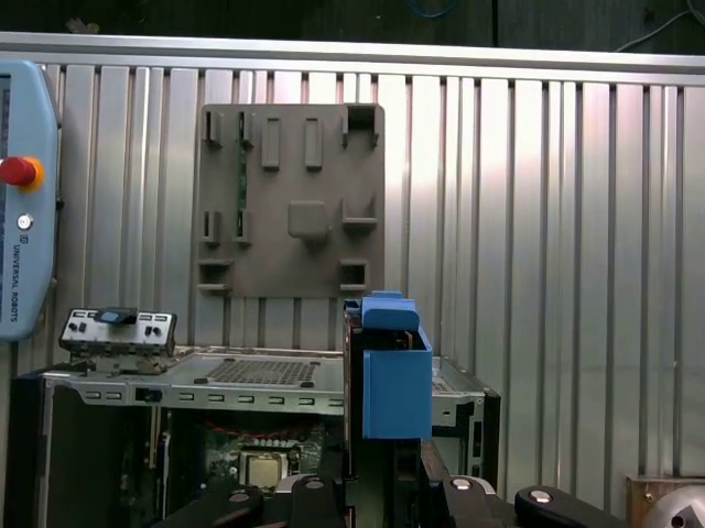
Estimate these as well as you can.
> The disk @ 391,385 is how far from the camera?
12.3 cm
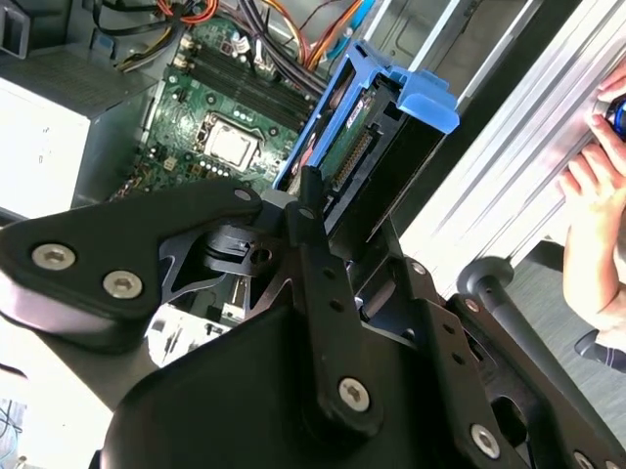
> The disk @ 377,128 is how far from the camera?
12.4 cm
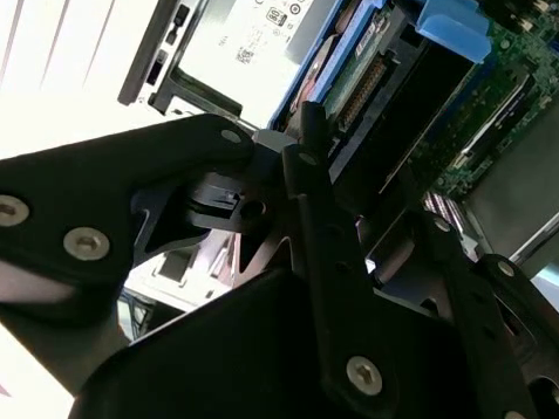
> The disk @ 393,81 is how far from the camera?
12.6 cm
